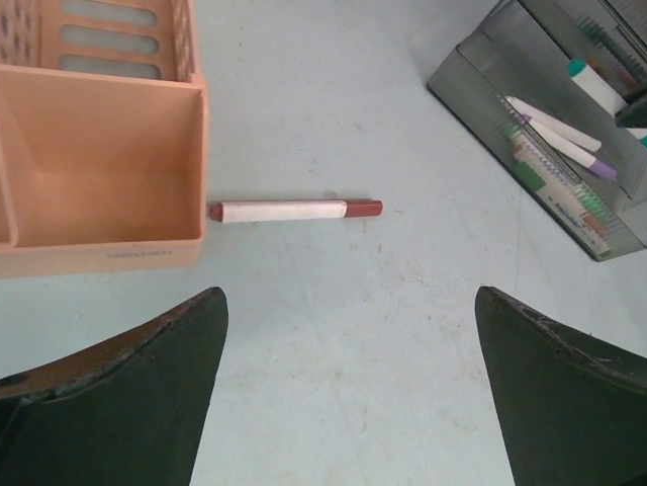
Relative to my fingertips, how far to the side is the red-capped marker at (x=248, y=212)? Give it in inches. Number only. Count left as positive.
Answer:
2.6
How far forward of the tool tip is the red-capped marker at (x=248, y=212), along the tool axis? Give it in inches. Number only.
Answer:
4.5
